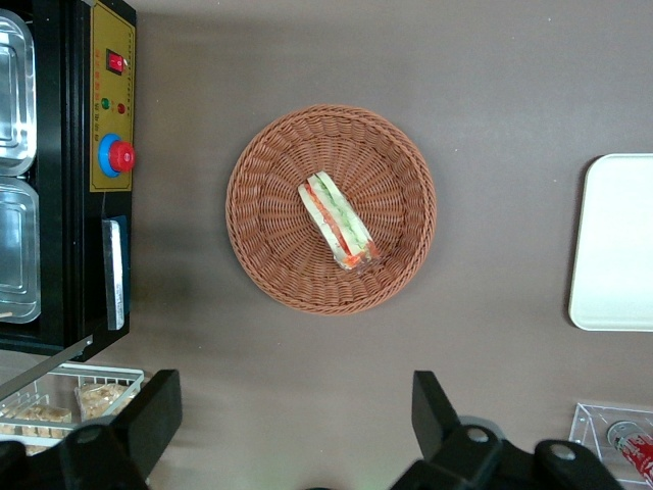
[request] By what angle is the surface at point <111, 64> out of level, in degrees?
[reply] 88°
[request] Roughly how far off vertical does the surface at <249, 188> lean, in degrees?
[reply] 35°
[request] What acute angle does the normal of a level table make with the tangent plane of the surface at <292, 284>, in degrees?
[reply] 39°
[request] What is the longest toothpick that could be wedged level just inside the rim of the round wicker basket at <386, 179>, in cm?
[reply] 27.4 centimeters
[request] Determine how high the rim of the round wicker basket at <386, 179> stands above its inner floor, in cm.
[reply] 4.3 centimeters
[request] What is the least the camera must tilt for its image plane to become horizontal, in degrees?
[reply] 12°
